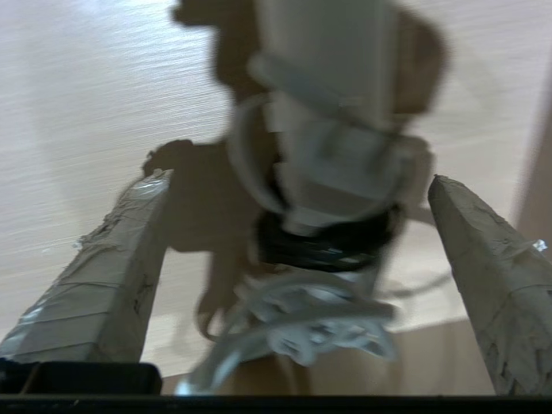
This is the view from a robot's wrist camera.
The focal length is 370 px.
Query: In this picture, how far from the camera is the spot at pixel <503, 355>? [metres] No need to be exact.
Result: 0.08
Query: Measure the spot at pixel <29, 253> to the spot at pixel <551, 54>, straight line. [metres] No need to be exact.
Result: 0.23
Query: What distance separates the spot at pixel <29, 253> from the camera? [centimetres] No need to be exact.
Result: 16
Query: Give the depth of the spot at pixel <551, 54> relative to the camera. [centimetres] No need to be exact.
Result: 15
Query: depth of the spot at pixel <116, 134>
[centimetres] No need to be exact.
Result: 14
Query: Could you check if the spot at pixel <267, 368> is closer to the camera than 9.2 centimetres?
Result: Nope.
